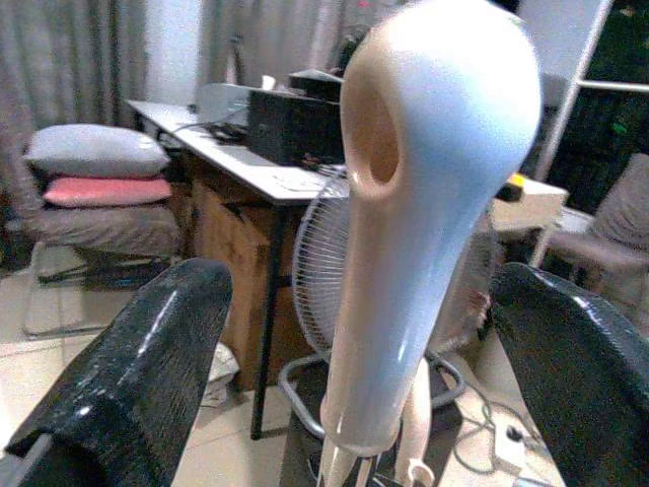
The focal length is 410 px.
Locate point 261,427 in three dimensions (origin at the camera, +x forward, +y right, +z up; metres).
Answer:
(1.073, -0.174, -0.486)

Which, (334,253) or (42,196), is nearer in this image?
(334,253)

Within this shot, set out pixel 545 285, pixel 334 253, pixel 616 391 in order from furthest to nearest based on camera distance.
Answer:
pixel 334 253 → pixel 545 285 → pixel 616 391

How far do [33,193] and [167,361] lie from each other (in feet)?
4.44

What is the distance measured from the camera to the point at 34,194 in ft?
3.78

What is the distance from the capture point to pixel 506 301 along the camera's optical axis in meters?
0.10

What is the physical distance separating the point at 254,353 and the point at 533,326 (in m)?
1.14

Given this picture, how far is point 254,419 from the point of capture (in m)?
1.06

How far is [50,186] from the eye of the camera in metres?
1.21

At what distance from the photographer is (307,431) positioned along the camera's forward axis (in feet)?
2.74

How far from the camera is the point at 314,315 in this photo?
763 mm

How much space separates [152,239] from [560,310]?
135.8 cm

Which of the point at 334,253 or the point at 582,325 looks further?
the point at 334,253

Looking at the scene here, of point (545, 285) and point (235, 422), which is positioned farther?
point (235, 422)

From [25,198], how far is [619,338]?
1390 mm

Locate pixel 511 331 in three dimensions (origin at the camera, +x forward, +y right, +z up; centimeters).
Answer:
(9.4, 4.2, -2.1)

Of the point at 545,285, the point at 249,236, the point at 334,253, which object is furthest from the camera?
the point at 249,236

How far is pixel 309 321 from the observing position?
77.0cm

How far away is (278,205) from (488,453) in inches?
36.71

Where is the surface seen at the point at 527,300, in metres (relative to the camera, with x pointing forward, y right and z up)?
(0.088, 0.043, -0.013)

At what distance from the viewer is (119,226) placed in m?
1.25

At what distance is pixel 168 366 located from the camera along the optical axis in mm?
66
